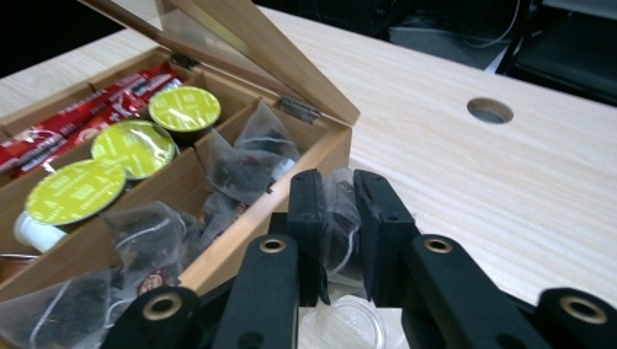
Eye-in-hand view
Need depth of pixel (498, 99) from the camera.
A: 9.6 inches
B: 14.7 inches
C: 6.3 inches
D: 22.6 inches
B
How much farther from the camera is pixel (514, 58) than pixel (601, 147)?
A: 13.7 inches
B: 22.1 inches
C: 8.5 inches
B
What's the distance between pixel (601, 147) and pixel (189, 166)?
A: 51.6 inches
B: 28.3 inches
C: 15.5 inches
C
